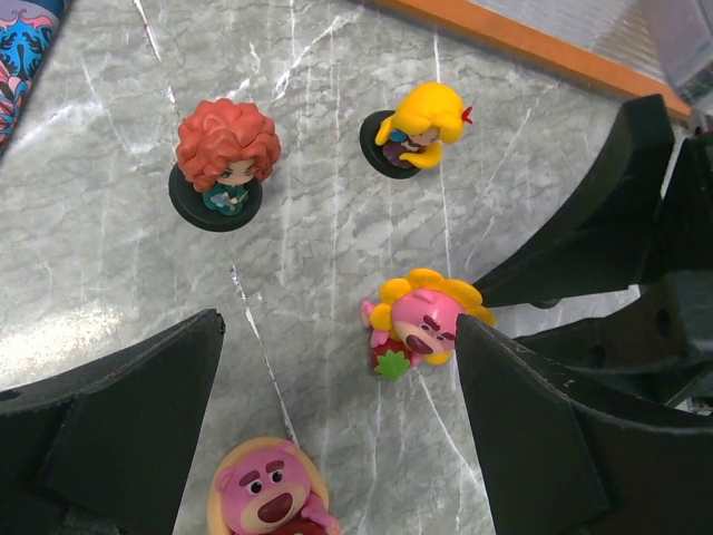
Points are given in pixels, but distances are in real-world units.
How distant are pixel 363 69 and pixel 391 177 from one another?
0.075 m

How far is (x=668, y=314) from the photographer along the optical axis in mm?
106

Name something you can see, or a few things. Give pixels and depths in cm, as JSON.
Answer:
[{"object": "yellow mane", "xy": [425, 278], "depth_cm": 21.1}, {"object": "yellow-haired figurine", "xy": [418, 125], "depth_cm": 22.6}, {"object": "bench", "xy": [111, 245], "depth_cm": 20.4}, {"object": "pink bear", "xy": [267, 496], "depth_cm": 17.3}, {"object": "red-haired figurine", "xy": [226, 151], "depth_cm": 17.9}]

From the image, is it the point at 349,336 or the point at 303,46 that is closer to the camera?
the point at 349,336

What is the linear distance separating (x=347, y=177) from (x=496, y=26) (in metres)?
0.164

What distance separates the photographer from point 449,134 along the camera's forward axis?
22.6 centimetres

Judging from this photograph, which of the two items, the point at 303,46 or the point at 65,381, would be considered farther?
the point at 303,46

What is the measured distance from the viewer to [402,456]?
0.779ft

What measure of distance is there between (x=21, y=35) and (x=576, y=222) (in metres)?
0.255

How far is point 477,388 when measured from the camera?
12.2 centimetres

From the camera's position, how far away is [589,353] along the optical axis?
0.141 metres

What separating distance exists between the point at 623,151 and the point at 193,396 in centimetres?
14.5

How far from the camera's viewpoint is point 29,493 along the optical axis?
6.4cm

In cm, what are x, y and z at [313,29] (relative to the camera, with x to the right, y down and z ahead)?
(-2.6, -15.2, 27.4)

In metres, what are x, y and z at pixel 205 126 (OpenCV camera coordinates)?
(-0.062, -0.059, 0.179)

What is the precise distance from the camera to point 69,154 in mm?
205

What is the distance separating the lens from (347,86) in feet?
0.901

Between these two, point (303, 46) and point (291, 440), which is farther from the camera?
point (303, 46)
